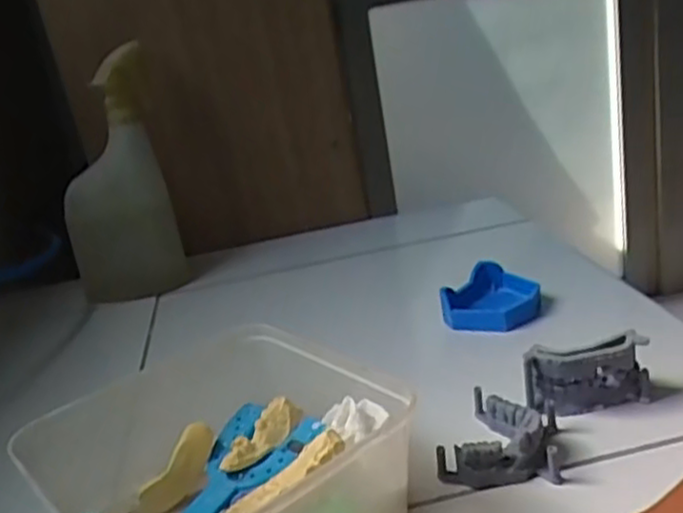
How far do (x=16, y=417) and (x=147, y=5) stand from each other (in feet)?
1.399

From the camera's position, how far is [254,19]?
28.22 inches

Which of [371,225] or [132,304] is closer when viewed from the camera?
[132,304]

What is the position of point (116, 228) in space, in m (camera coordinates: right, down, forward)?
(-0.217, -0.027, 0.708)

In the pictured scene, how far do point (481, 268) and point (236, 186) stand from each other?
0.313 meters

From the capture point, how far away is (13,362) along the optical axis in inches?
28.84

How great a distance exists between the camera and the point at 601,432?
41.6 cm

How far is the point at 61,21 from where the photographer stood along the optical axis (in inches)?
27.62

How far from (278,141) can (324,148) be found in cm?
5.1

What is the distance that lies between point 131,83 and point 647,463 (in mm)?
570

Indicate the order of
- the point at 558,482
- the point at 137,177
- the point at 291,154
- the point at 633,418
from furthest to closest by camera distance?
1. the point at 291,154
2. the point at 137,177
3. the point at 633,418
4. the point at 558,482

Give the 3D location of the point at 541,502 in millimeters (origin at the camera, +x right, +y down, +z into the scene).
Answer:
(103, 127, 373)

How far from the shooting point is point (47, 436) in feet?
1.272

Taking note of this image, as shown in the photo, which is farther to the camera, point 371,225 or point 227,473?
point 371,225

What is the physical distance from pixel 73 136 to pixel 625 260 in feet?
6.086

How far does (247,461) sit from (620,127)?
1501mm

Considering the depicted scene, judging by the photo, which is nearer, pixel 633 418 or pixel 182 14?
pixel 633 418

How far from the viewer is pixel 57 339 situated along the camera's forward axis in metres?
0.739

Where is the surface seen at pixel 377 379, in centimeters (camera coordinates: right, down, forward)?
(1.9, 6.3, 37.4)

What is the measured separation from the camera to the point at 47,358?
29.14 inches

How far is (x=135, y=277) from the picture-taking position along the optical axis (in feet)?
2.380

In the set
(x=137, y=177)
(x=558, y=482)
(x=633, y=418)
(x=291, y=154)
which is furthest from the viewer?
(x=291, y=154)

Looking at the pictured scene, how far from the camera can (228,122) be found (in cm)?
76.1
